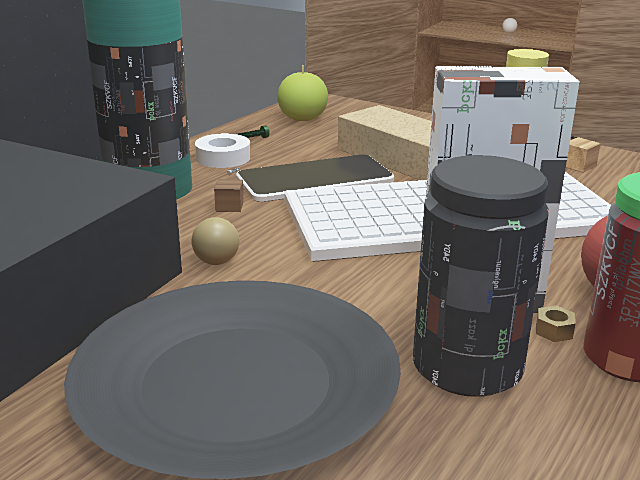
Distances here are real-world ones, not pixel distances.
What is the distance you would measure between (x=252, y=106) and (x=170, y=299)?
10.920 ft

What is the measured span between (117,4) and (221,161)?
22.3cm

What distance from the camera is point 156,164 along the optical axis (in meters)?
0.752

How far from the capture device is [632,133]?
1872mm

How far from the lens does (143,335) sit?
21.26 inches

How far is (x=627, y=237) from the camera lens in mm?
477

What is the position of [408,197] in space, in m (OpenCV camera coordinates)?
(0.085, -0.041, 0.748)

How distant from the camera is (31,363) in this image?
507 millimetres

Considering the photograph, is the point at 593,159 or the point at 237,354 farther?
the point at 593,159

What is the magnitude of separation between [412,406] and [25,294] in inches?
9.97

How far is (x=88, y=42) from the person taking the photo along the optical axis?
28.30 inches

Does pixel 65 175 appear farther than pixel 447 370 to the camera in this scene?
Yes

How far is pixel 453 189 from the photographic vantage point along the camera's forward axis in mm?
446

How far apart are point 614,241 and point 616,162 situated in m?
0.438

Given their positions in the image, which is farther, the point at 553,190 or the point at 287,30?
the point at 287,30

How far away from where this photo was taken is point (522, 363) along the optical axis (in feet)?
1.640

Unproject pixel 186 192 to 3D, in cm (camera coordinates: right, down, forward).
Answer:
(-13.5, -4.8, 79.1)
